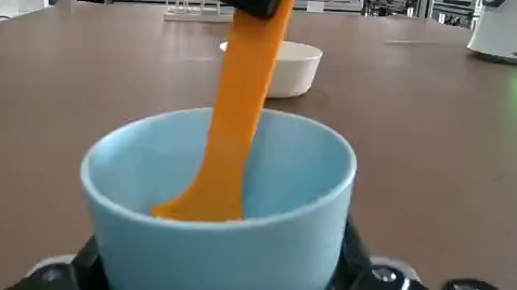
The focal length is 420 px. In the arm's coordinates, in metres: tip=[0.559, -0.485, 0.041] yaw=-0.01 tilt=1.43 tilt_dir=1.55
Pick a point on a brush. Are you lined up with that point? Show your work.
Brush: at (234, 136)
Going straight down, the gripper lands at: (234, 224)
Offset right in the image ≈ 0.000 m
Offset up in the image ≈ -0.008 m, after correcting for the viewing angle (in raw pixels, the point is above the landing spot)
Image right, in the arm's axes = (cos(yaw), sin(yaw)) = (cos(-0.01), sin(-0.01)) = (1.000, -0.010)
Image up, in the arm's axes = (-sin(yaw), cos(yaw)) = (0.010, 1.000)
Move = offset right · image right + offset up · image up = 0.000 · (1.000, -0.010) + (-0.008) · (0.010, 1.000) = (0.000, -0.008) m
Goal = tip + move = (0.559, -0.485) + (0.000, -0.008) = (0.559, -0.493) m
Distance to move = √(0.000² + (-0.008)²) = 0.008 m
Lined up (within 0.02 m)? 0.008 < 0.02, so yes
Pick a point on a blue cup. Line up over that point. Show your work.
Blue cup: at (222, 272)
Going straight down, the gripper lands at: (234, 224)
Offset right in the image ≈ 0.001 m
Offset up in the image ≈ -0.062 m
Image right, in the arm's axes = (cos(yaw), sin(yaw)) = (cos(-0.01), sin(-0.01)) = (1.000, -0.010)
Image up, in the arm's axes = (-sin(yaw), cos(yaw)) = (0.010, 1.000)
Move = offset right · image right + offset up · image up = 0.001 · (1.000, -0.010) + (-0.062) · (0.010, 1.000) = (0.000, -0.062) m
Goal = tip + move = (0.559, -0.485) + (0.000, -0.062) = (0.559, -0.547) m
Distance to move = √(0.000² + (-0.062)²) = 0.062 m
Already lined up (within 0.02 m)? 0.062 ≥ 0.02, so no
